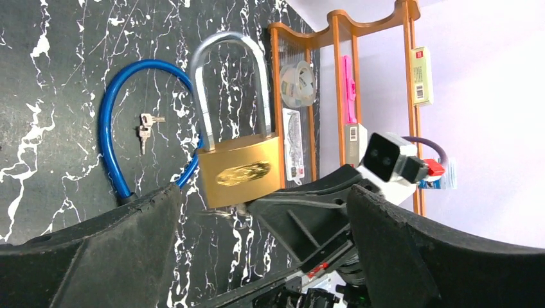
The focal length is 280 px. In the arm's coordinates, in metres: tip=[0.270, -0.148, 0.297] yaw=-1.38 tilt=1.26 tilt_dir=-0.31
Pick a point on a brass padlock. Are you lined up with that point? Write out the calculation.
Brass padlock: at (241, 169)
Going straight down, the gripper lands at: (56, 188)
Error right in the picture: about 0.026 m
Error up in the picture: about 0.013 m
Picture right, in the arm's axes = (cos(yaw), sin(yaw)) = (cos(-1.38), sin(-1.38)) = (0.190, -0.982)
Picture up, in the arm's axes = (-sin(yaw), cos(yaw)) = (0.982, 0.190)
Move = error right * picture right + error up * picture up = 0.026 * (0.190, -0.982) + 0.013 * (0.982, 0.190) = (0.018, -0.023) m
New position = tip + move = (0.270, -0.148) + (0.018, -0.023) = (0.288, -0.171) m
Distance to move = sqrt(0.018^2 + (-0.023)^2) = 0.029 m
Lined up (within 0.02 m)? 0.029 >= 0.02, so no
